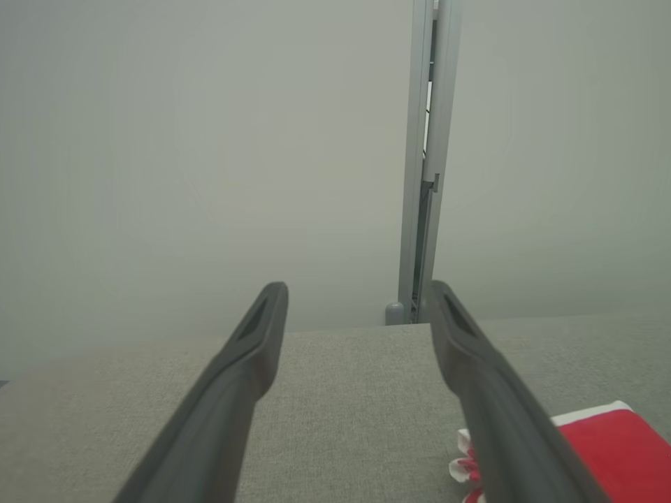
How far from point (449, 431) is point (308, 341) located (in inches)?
7.24

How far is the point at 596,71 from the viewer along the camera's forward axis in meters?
0.524

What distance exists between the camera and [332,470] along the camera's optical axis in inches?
9.57

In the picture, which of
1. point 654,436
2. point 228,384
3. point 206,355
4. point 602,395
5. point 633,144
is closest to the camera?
point 228,384

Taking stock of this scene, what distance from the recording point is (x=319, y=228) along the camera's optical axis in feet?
2.070

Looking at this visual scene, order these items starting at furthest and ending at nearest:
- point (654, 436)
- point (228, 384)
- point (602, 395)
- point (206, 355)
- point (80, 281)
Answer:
point (80, 281), point (206, 355), point (602, 395), point (654, 436), point (228, 384)

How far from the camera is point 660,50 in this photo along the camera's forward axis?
1.654ft

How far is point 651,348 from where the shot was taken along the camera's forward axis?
34.9 centimetres

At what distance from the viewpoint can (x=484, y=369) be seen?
0.231 ft

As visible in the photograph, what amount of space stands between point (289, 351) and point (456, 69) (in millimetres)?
493

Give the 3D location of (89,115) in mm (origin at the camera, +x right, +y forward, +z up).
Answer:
(-382, 546, 211)

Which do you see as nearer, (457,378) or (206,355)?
(457,378)

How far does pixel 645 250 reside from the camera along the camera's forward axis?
25.80 inches

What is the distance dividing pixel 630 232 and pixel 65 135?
102.7 cm

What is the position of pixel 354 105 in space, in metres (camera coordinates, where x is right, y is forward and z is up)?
(0.030, 0.546, 0.234)

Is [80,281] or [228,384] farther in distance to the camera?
[80,281]

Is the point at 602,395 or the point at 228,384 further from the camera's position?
the point at 602,395

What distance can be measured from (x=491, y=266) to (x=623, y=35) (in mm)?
447

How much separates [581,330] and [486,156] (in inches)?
12.89

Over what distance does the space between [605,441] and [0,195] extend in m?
0.854

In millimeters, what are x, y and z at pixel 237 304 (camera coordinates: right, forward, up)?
(-190, 693, -103)

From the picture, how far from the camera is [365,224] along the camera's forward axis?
0.630m

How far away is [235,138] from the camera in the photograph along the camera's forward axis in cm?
56.5
